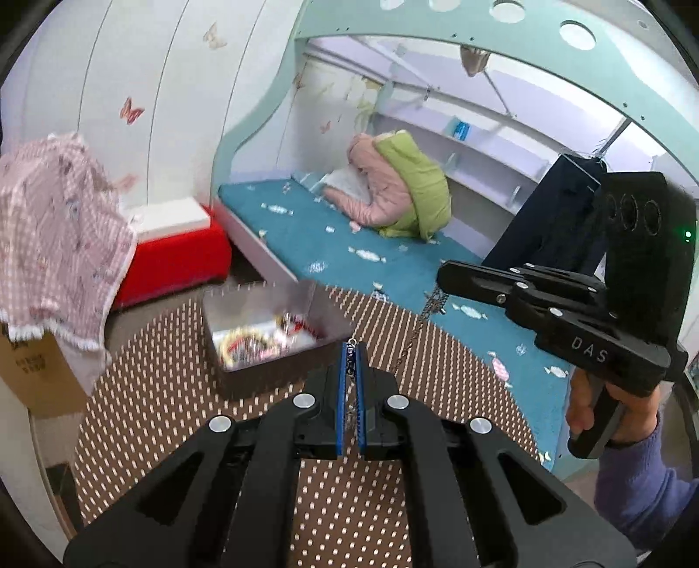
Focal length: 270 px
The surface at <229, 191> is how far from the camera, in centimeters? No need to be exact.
128 centimeters
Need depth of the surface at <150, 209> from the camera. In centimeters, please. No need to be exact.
102 centimeters
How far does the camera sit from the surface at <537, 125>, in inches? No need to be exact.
43 inches
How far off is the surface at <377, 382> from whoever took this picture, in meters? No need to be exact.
0.09 meters
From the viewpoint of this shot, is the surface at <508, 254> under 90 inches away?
yep
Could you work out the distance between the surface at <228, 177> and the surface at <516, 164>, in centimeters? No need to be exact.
167 centimeters
